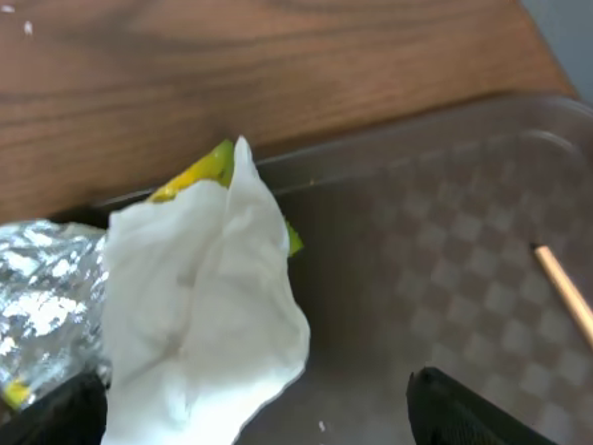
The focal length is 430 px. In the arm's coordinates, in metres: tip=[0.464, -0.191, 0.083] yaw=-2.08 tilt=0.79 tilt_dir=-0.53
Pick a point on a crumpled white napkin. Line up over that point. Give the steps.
Crumpled white napkin: at (204, 319)
Where the gripper would land: (251, 391)
Offset right in the image ≈ -0.017 m
Offset up in the image ≈ 0.024 m
Image right, in the arm's axes = (cos(yaw), sin(yaw)) = (cos(-2.08), sin(-2.08)) = (-0.487, -0.873)
Image up, in the arm's axes = (-sin(yaw), cos(yaw)) = (0.873, -0.487)
Move = offset right × image right + offset up × image up = -0.017 × (-0.487, -0.873) + 0.024 × (0.873, -0.487) = (0.029, 0.003) m
Goal = tip + move = (0.464, -0.191) + (0.029, 0.003) = (0.493, -0.188) m
Length of the move = √(0.029² + 0.003²) = 0.029 m
Lined up already (within 0.02 m)? 0.029 ≥ 0.02, so no
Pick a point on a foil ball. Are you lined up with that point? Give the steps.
Foil ball: at (31, 299)
Where the gripper would land: (251, 391)
Offset right in the image ≈ -0.066 m
Offset up in the image ≈ 0.025 m
Image right, in the arm's axes = (cos(yaw), sin(yaw)) = (cos(-2.08), sin(-2.08)) = (-0.487, -0.873)
Image up, in the arm's axes = (-sin(yaw), cos(yaw)) = (0.873, -0.487)
Move = offset right × image right + offset up × image up = -0.066 × (-0.487, -0.873) + 0.025 × (0.873, -0.487) = (0.054, 0.045) m
Goal = tip + move = (0.464, -0.191) + (0.054, 0.045) = (0.518, -0.146) m
Length of the move = √(0.054² + 0.045²) = 0.070 m
Lined up (within 0.02 m)? 0.070 ≥ 0.02, so no
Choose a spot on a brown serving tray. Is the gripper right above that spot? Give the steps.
Brown serving tray: at (456, 266)
Where the gripper would land: (251, 391)
Offset right in the image ≈ 0.092 m
Offset up in the image ≈ 0.053 m
Image right, in the arm's axes = (cos(yaw), sin(yaw)) = (cos(-2.08), sin(-2.08)) = (-0.487, -0.873)
Image up, in the arm's axes = (-sin(yaw), cos(yaw)) = (0.873, -0.487)
Move = offset right × image right + offset up × image up = 0.092 × (-0.487, -0.873) + 0.053 × (0.873, -0.487) = (0.001, -0.106) m
Goal = tip + move = (0.464, -0.191) + (0.001, -0.106) = (0.465, -0.297) m
Length of the move = √(0.001² + (-0.106)²) = 0.106 m
Lined up (within 0.02 m)? 0.106 ≥ 0.02, so no
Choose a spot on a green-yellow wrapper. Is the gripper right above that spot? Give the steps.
Green-yellow wrapper: at (209, 168)
Where the gripper would land: (251, 391)
Offset right in the image ≈ -0.017 m
Offset up in the image ≈ 0.084 m
Image right, in the arm's axes = (cos(yaw), sin(yaw)) = (cos(-2.08), sin(-2.08)) = (-0.487, -0.873)
Image up, in the arm's axes = (-sin(yaw), cos(yaw)) = (0.873, -0.487)
Move = offset right × image right + offset up × image up = -0.017 × (-0.487, -0.873) + 0.084 × (0.873, -0.487) = (0.082, -0.026) m
Goal = tip + move = (0.464, -0.191) + (0.082, -0.026) = (0.546, -0.217) m
Length of the move = √(0.082² + (-0.026)²) = 0.086 m
Lined up (within 0.02 m)? 0.086 ≥ 0.02, so no
